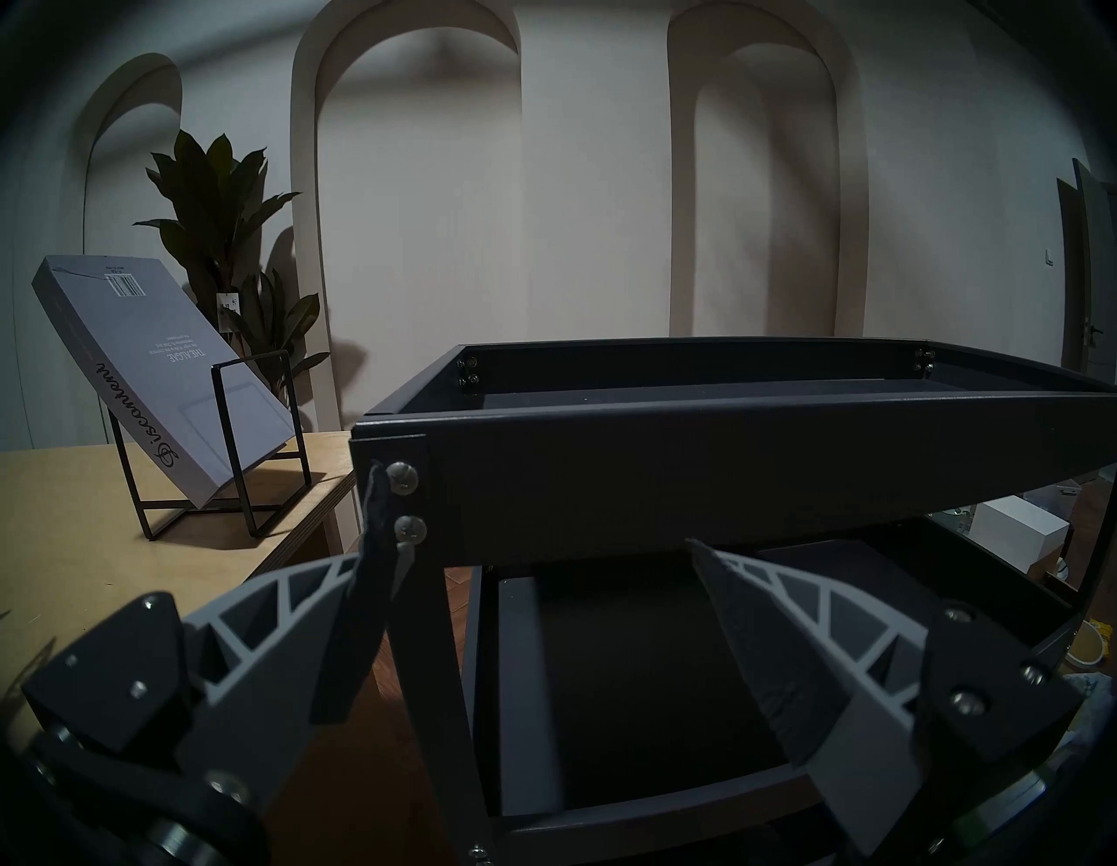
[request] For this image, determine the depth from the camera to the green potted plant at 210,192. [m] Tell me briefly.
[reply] 1.039 m from the camera.
